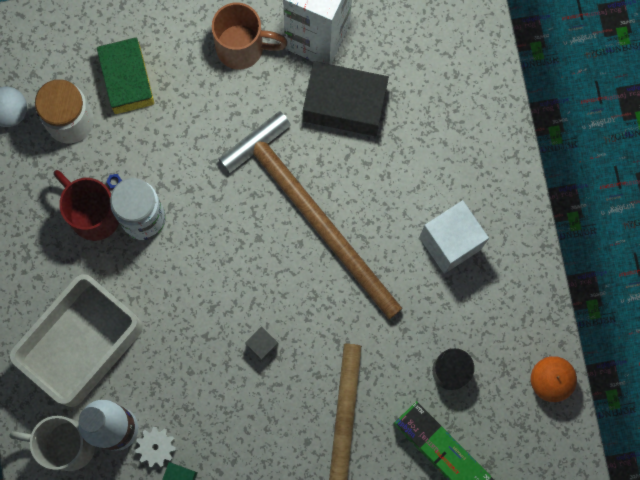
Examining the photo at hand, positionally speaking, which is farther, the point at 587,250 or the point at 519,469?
the point at 587,250

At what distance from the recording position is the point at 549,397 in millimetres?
1908

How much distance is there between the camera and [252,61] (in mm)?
2014

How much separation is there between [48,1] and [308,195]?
475 mm

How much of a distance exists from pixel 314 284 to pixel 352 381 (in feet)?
0.487

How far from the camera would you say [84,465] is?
6.304 feet

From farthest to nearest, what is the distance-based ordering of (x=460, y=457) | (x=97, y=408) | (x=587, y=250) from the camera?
(x=587, y=250) > (x=460, y=457) > (x=97, y=408)

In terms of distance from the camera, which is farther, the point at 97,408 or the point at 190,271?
the point at 190,271

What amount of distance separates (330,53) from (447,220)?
28.8 centimetres

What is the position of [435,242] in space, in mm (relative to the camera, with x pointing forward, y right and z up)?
(1901, 155, -3)

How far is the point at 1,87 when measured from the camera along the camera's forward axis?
197.8 cm

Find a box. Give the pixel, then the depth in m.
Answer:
(344,98), 1.961 m

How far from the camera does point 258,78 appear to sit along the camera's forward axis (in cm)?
202.8

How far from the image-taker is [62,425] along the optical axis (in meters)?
1.933

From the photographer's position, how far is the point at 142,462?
6.318ft

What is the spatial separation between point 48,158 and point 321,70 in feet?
1.332

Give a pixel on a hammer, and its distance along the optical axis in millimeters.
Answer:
[307, 206], 1970 millimeters

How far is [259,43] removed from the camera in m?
1.977

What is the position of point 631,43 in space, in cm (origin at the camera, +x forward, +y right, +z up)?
(273.4, 60.1, 37.9)
